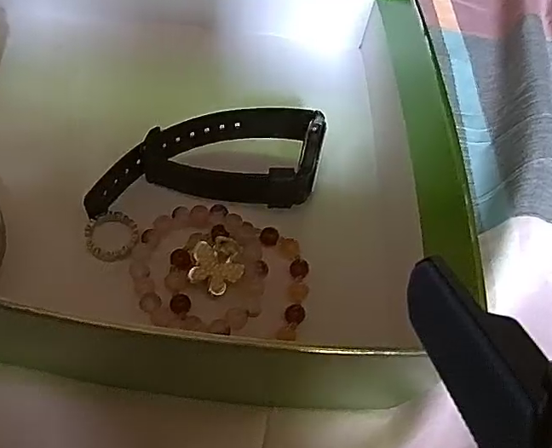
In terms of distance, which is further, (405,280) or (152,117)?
(152,117)

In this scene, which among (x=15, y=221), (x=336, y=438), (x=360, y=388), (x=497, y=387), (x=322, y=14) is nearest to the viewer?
(x=497, y=387)

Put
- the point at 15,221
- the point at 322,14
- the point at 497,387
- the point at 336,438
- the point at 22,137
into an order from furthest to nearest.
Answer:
the point at 322,14, the point at 22,137, the point at 15,221, the point at 336,438, the point at 497,387

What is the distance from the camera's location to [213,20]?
10.67 inches

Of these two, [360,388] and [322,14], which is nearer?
[360,388]

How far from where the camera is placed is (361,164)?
0.245 m

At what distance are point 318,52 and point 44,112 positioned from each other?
0.152 meters

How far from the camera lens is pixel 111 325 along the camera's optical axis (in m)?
0.117

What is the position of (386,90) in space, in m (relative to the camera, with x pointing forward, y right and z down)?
(0.241, 0.054, -0.061)

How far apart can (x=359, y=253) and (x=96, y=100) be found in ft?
0.474

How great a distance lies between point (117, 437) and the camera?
0.169m

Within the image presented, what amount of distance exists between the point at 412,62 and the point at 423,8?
0.499 ft

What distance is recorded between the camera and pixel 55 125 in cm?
23.0

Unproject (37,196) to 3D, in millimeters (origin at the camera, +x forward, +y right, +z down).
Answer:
(210, -102, -9)

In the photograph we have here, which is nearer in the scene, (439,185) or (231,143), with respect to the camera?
(439,185)

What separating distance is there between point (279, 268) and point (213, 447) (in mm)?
75

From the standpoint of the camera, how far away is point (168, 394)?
17.8 centimetres

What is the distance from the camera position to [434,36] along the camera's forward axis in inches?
12.23

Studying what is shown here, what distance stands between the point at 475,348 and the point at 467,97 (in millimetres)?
232

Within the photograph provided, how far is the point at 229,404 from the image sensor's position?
18.2 cm

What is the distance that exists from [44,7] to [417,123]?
214mm

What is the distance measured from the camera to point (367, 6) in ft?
0.867

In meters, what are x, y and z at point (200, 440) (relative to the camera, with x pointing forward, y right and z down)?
(0.174, -0.024, 0.078)
